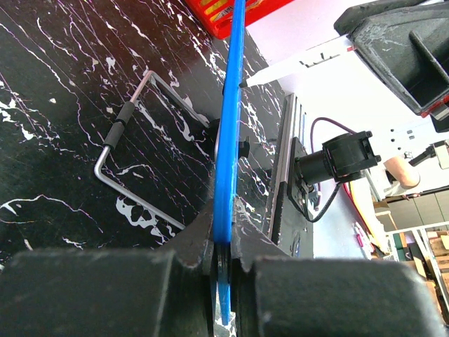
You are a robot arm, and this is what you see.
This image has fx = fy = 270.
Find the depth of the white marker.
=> 158 mm.
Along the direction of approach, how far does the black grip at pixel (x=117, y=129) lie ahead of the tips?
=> 105 mm.
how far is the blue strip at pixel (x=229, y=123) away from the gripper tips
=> 62 mm.
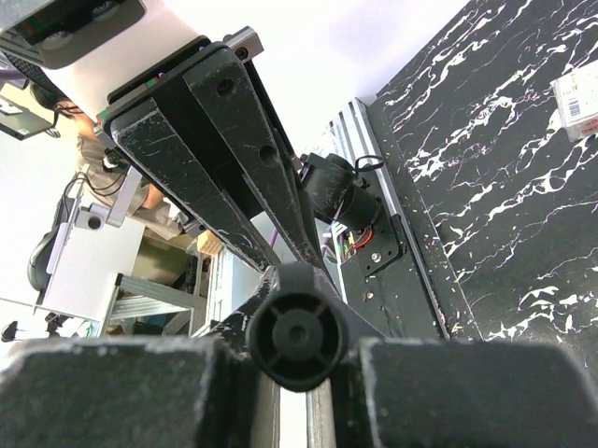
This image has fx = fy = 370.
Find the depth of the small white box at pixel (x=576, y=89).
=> 365 mm.
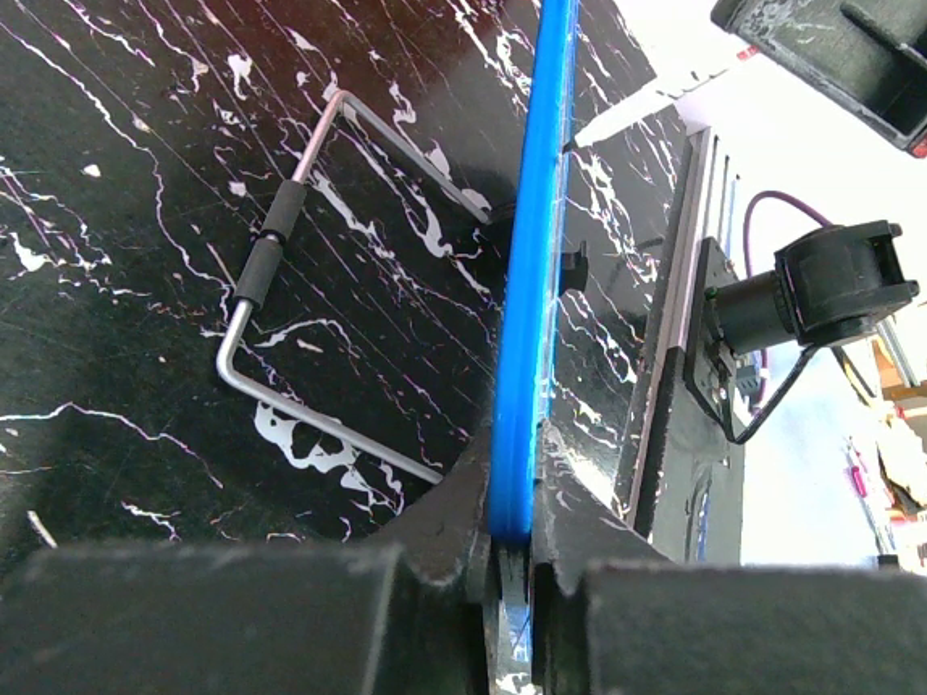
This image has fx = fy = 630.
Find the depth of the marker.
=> 223 mm.
